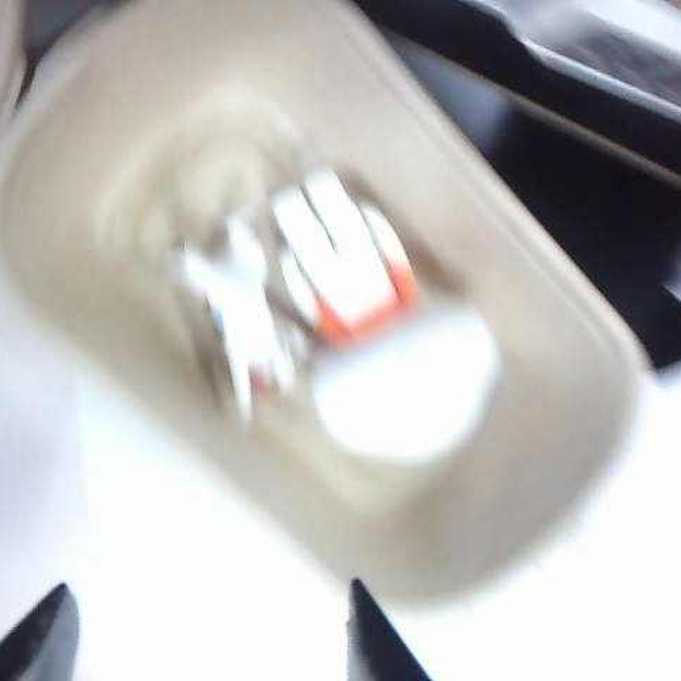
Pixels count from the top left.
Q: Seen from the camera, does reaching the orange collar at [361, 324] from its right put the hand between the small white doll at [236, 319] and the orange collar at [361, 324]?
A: No
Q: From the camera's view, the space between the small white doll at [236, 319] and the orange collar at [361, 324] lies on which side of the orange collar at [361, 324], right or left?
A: Left
